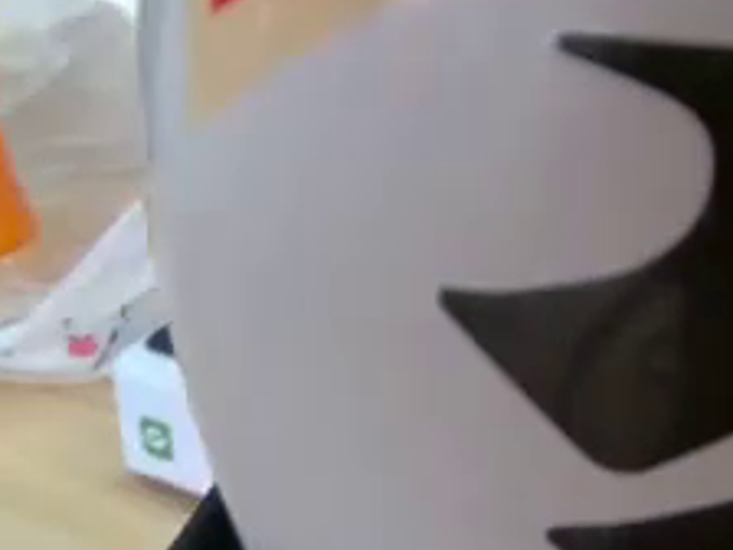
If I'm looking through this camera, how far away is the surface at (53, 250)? Looks like 752 mm.
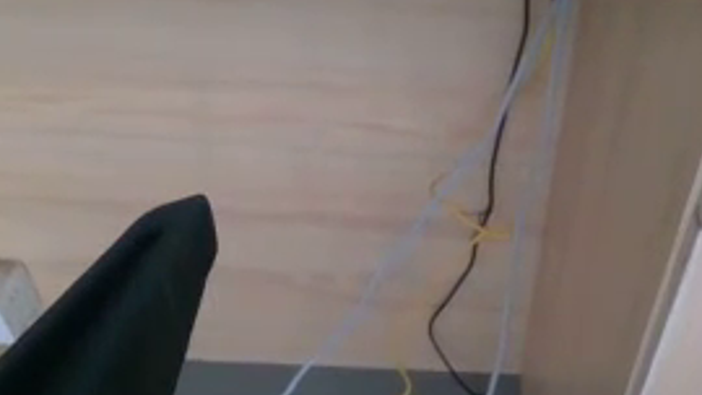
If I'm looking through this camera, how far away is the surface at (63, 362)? Looks like 99 mm.
